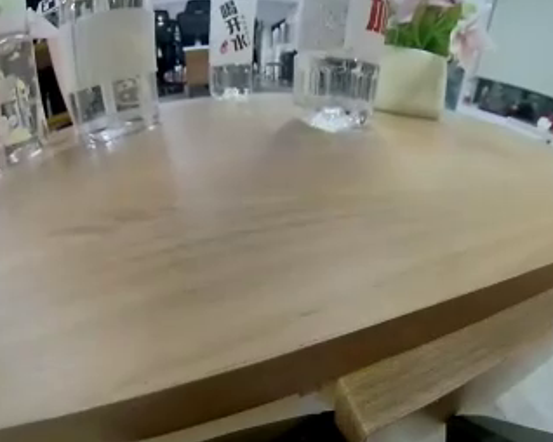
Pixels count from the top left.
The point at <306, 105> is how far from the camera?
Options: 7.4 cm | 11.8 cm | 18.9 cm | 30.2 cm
18.9 cm
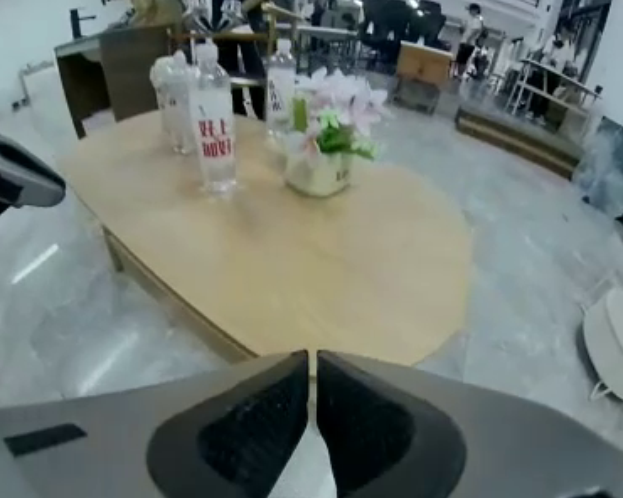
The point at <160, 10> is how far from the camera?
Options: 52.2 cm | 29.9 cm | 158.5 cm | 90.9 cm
158.5 cm
